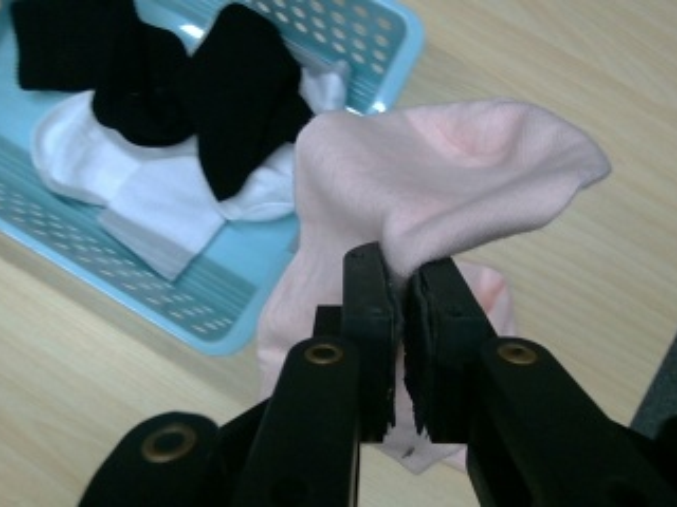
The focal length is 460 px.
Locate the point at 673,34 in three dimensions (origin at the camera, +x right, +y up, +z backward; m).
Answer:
(0.242, 0.158, -0.322)

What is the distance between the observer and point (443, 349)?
2.98 inches

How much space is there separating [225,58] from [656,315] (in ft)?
1.092

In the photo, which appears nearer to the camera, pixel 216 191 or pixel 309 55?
pixel 216 191

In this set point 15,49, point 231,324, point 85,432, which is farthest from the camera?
point 15,49

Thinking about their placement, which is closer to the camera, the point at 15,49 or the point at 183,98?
the point at 183,98

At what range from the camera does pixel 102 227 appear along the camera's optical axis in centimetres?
31.4

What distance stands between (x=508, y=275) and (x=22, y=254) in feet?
1.109

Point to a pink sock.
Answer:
(434, 167)

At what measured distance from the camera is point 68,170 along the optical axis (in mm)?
315

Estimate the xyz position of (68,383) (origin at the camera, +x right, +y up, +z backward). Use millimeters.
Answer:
(-183, -88, -316)

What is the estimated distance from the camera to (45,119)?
320 millimetres

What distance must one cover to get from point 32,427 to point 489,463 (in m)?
0.347

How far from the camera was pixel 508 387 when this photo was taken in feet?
0.205

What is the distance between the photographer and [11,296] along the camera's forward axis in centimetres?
32.4

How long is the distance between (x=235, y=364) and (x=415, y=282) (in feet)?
0.798

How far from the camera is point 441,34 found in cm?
32.9

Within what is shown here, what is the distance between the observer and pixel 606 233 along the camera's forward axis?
310 millimetres
